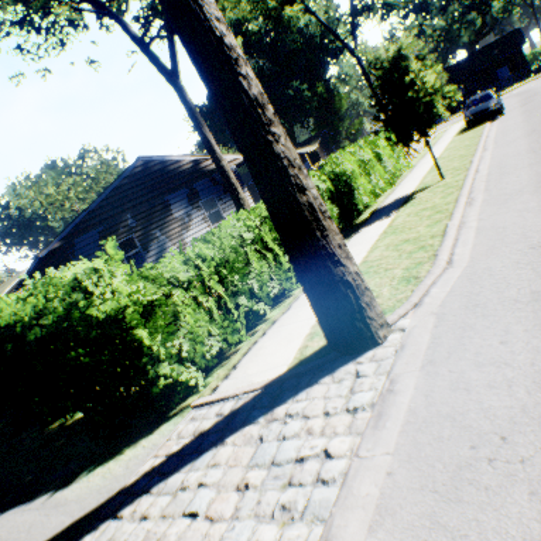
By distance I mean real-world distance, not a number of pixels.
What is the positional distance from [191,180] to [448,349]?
795 inches

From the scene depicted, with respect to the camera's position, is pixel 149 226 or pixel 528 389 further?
pixel 149 226

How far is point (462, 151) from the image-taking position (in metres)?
19.5

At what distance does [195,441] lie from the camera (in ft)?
19.7

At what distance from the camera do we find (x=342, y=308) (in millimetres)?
6074

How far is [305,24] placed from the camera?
7290 cm

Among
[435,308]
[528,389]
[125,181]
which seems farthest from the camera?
[125,181]

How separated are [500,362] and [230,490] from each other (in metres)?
2.95

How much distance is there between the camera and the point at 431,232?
391 inches

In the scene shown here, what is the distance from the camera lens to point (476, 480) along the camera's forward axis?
11.0ft

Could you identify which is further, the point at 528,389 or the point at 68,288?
the point at 68,288

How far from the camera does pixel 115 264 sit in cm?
835

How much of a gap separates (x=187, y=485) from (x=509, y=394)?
3418 millimetres

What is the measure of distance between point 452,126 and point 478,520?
37.6m

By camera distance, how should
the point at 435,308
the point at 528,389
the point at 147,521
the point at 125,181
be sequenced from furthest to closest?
the point at 125,181 > the point at 435,308 > the point at 147,521 > the point at 528,389

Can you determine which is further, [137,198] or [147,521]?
[137,198]

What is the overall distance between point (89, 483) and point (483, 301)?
5957 millimetres

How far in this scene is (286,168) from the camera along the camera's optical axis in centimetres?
586

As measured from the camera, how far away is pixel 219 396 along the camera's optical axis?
6920mm

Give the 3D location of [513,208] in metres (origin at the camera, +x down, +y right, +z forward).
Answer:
(-1.23, 4.74, 9.18)

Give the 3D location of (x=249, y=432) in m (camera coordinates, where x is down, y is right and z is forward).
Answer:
(1.96, -0.27, 5.47)

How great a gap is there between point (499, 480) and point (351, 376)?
247 cm

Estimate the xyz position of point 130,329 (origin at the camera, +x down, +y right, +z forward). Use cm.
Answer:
(100, -238, 750)
